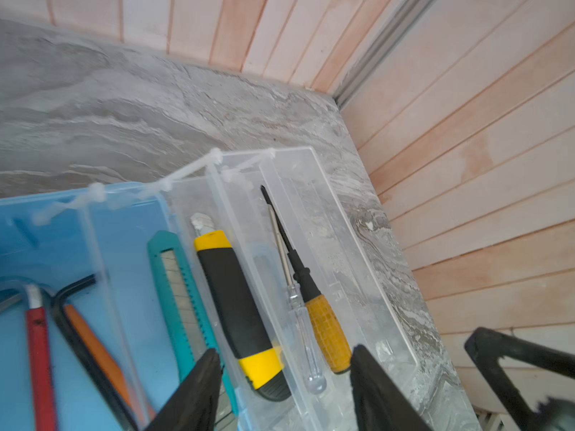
Camera distance of the point at (28,341)? Report lengths in centimeters. No need to be exact.

19

Tell me how far it is between the point at (82,208) and the point at (504,260). Report lengths in centimeters. No need to be exact.

61

From the camera's point of view, is the point at (427,245) or the point at (566,253) farther away?

point at (427,245)

From the camera's point of view, is the point at (98,33) more than 20 cm away?

yes

Camera-to-point at (504,260) range? Report lengths in centimeters. No need to be exact.

44

What's the as-the-crow-flies distance from the point at (544,248) to the point at (427,245)? Report lengths in centimeters. No need to be exact.

18

